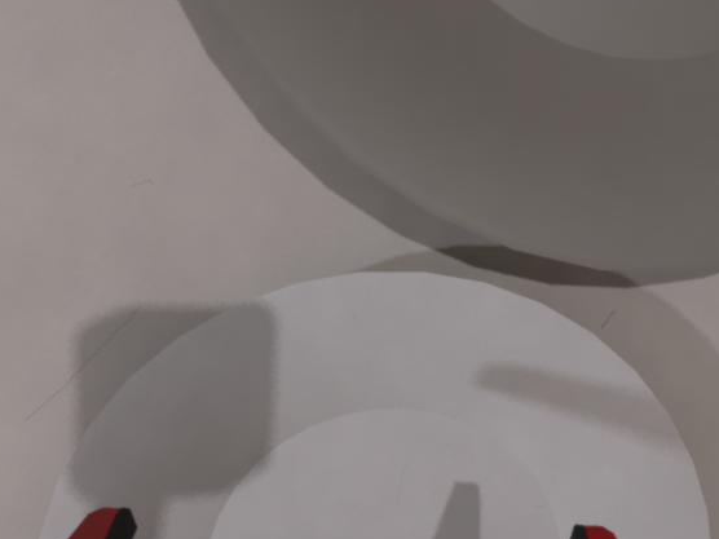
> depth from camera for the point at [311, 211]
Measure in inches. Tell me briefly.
The depth of the point at [311, 211] is 6.3in.
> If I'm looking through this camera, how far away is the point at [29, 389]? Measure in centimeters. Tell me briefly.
The point at [29, 389] appears at a camera distance of 16.6cm.
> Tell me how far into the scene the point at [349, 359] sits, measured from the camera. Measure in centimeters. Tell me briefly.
The distance between the lens and the point at [349, 359] is 15.5cm.
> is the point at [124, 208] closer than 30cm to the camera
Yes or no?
Yes.
